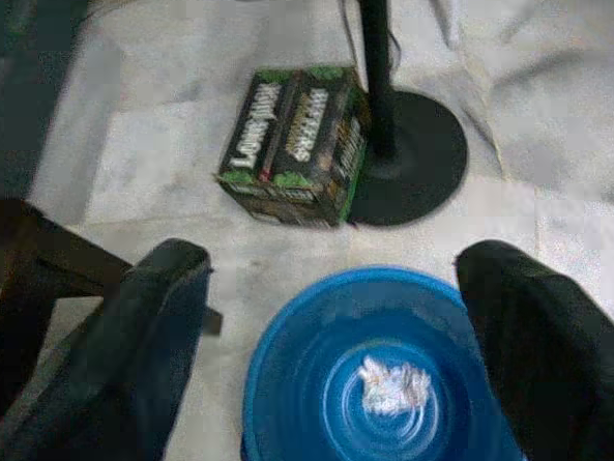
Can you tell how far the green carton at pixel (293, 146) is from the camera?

64.1 centimetres.

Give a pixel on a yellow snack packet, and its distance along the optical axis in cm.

Not found.

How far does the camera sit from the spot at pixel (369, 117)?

72.6 centimetres.

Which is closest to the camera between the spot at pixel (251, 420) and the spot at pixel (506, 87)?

The spot at pixel (251, 420).

